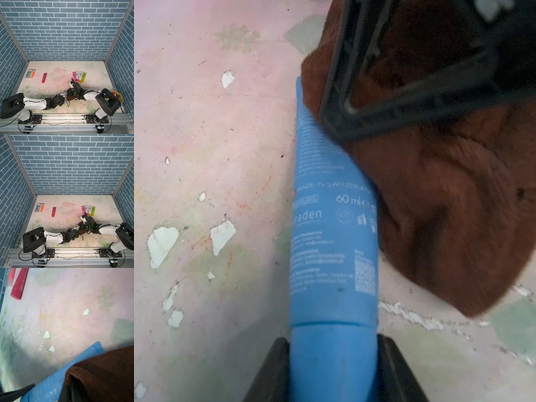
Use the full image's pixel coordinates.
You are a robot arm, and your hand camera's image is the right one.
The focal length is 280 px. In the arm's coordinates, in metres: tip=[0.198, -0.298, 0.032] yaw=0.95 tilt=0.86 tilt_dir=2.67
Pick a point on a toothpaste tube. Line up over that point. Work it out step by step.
Toothpaste tube: pixel (333, 227)
Where the gripper would land: (333, 339)
Offset right in the picture ~ 0.004 m
Offset up in the picture ~ 0.031 m
Picture right, in the arm's axes = (cos(yaw), sin(yaw)) = (cos(0.95), sin(0.95)) = (0.582, 0.813)
Picture up, in the arm's axes = (-sin(yaw), cos(yaw)) = (-0.813, 0.582)
Move = offset right * picture right + offset up * picture up = 0.004 * (0.582, 0.813) + 0.031 * (-0.813, 0.582) = (-0.023, 0.021) m
Target = tip + move = (0.198, -0.298) + (-0.023, 0.021) = (0.175, -0.277) m
Length of the move = sqrt((-0.023)**2 + 0.021**2) = 0.031 m
Lined up already (within 0.02 m)? 0.031 >= 0.02, so no
